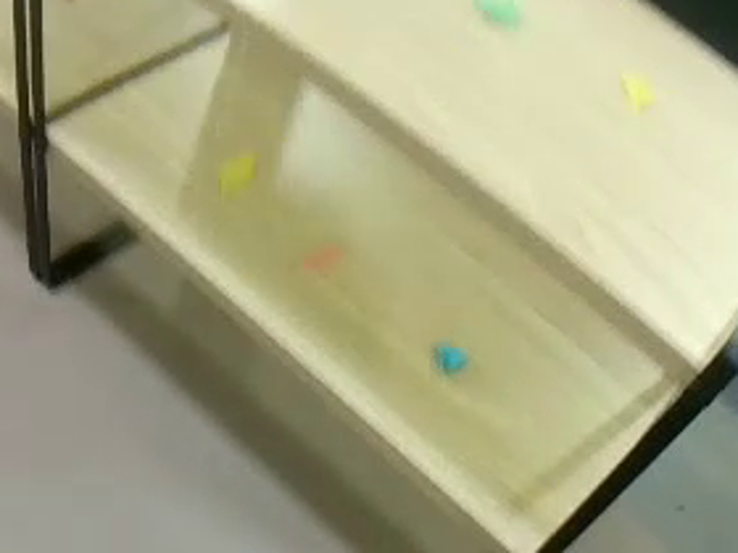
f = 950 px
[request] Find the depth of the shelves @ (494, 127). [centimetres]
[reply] 39.5 cm.
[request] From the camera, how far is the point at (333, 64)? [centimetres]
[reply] 39.5 cm.
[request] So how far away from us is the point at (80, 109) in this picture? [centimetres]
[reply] 60.3 cm.
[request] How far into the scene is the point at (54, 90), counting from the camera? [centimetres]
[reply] 60.7 cm.
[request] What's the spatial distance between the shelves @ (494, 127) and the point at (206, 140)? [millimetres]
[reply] 268 mm.
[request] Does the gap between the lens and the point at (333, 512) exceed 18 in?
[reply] Yep.
